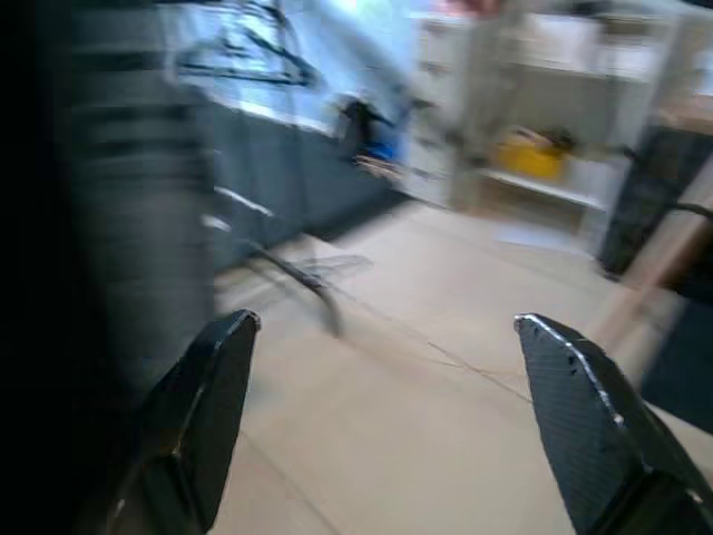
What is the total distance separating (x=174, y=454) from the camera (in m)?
0.065

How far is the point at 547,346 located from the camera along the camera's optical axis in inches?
3.69

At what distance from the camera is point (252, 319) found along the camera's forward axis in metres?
0.098

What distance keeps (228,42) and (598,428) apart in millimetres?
1036

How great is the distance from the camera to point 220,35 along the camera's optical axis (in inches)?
36.33

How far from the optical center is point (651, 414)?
0.072 meters

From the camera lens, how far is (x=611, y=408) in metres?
0.072

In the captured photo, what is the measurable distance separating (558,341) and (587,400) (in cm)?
1.5

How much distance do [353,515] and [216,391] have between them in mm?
900

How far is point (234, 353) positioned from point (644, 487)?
7.2 cm

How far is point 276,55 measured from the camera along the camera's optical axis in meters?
0.957

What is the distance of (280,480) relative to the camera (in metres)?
0.894

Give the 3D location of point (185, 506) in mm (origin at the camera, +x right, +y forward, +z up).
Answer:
(-27, 71, -38)

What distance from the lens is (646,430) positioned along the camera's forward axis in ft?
0.224

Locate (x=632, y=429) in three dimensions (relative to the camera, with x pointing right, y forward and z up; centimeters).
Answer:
(4.2, 6.8, -2.5)

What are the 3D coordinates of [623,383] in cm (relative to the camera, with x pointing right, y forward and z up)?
(4.6, 7.7, -2.1)

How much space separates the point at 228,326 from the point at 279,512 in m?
0.905
